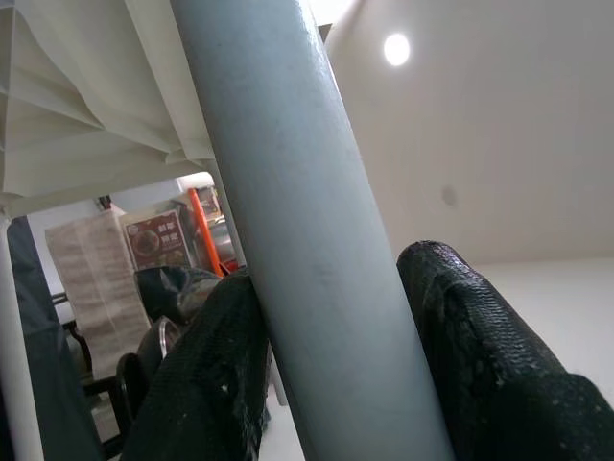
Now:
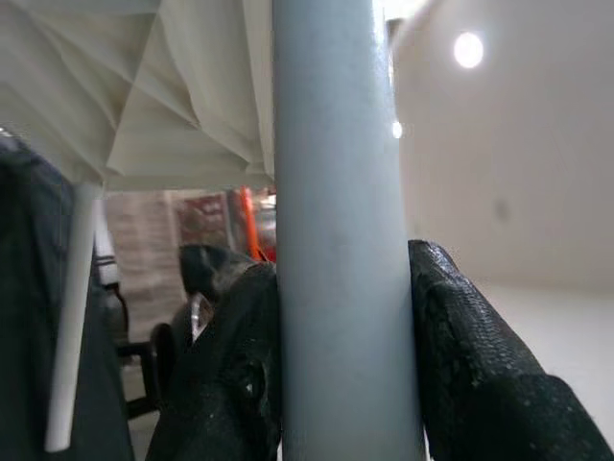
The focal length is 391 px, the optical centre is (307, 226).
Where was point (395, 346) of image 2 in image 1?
moved
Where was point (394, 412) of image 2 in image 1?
moved
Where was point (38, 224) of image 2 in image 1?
out of view
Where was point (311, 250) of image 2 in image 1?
moved
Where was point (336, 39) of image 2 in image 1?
moved
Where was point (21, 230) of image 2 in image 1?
out of view
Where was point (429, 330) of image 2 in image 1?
on the gripper
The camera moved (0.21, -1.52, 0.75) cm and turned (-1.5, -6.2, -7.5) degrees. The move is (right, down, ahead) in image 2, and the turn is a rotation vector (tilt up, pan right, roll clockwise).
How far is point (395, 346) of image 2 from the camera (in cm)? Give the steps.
Match in image 1: it moved, so can't triangulate
Depth ≈ 7.2 cm
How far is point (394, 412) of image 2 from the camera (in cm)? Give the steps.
Match in image 1: it moved, so can't triangulate
Depth ≈ 7.0 cm
